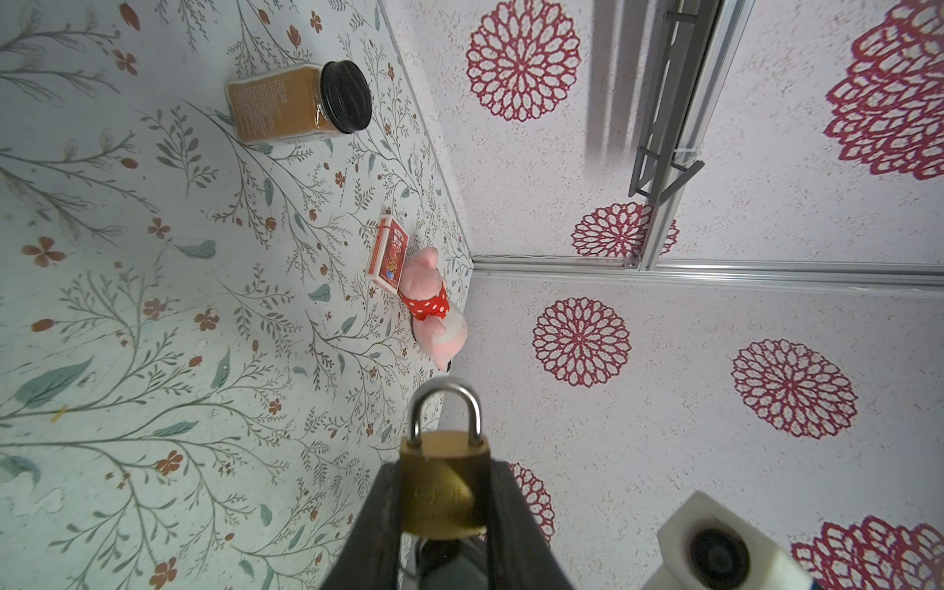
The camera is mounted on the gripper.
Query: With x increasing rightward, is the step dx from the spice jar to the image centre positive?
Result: yes
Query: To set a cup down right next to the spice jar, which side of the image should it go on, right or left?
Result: left
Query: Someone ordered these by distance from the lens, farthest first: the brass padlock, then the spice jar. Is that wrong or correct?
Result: wrong
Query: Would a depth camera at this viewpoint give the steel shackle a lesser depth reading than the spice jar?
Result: yes
